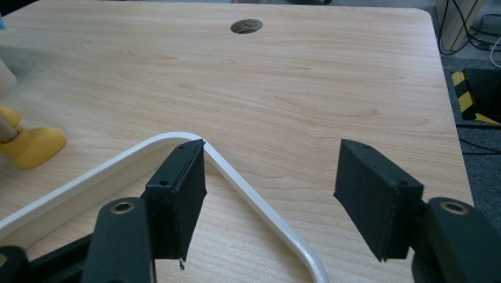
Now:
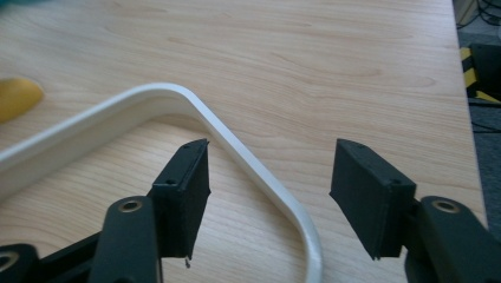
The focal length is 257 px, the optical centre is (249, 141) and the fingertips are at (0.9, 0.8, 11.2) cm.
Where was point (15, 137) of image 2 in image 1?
[43, 183]
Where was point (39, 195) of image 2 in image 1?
[63, 239]
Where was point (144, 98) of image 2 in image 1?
[161, 145]
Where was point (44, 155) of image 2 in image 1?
[71, 201]
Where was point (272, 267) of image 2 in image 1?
out of view
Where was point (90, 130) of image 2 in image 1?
[112, 177]
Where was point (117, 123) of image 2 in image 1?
[136, 168]
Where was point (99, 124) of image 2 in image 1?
[121, 171]
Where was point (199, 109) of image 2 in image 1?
[207, 150]
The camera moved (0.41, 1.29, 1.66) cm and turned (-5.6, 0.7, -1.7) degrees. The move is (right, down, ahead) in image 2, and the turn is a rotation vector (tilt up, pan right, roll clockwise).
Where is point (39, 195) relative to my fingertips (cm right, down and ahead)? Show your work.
Match in image 1: (63, 239)
Lens distortion: small
With the camera's turn undone = (63, 239) rotated by (5.6, -0.7, 1.7) degrees = (62, 207)
Parallax in x = 62 - 39 = 23 px
Pixels from centre = 62 - 249 = -187 px
Depth = (focal length * move right - pixels from centre * move ahead) / parallax = (257 * 0.41 - (-187) * 1.66) / 23 = (105.37 - (-310.42)) / 23 = 415.79 / 23 = 18.1 cm
Right of the camera: about -15.0 cm
Down from the camera: about 3.8 cm
Offset = (right, down, depth) - fingertips = (-15.0, 3.8, 18.1) - (0.9, 0.8, 11.2) = (-15.9, 3.0, 6.9) cm
Between the fingers? no
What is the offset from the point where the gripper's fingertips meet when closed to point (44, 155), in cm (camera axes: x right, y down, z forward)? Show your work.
Match in image 1: (71, 201)
Lens distortion: small
With the camera's turn undone = (71, 201) rotated by (5.6, -0.7, 1.7) degrees = (68, 170)
Parallax in x = 68 - 44 = 24 px
Pixels from centre = 68 - 249 = -181 px
Depth = (focal length * move right - pixels from centre * move ahead) / parallax = (257 * 0.41 - (-181) * 1.66) / 24 = (105.37 - (-300.46)) / 24 = 405.83 / 24 = 16.9 cm
Right of the camera = (x - centre x) * depth / focal length = (44 - 249) * 16.9 / 257 = -13.5 cm
Down from the camera = (y - centre y) * depth / focal length = (155 - 141) * 16.9 / 257 = 0.9 cm
Offset = (right, down, depth) - fingertips = (-13.5, 0.9, 16.9) - (0.9, 0.8, 11.2) = (-14.4, 0.1, 5.7) cm
Between the fingers? no
